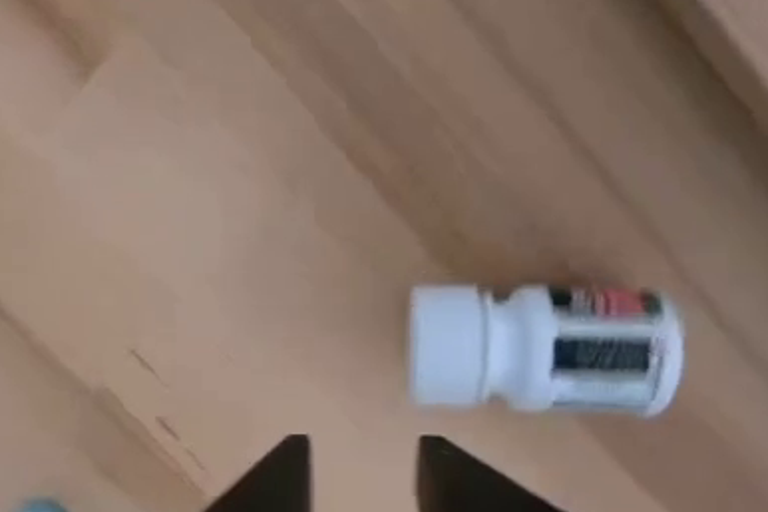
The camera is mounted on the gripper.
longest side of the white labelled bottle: 3 inches
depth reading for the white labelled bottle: 6 inches
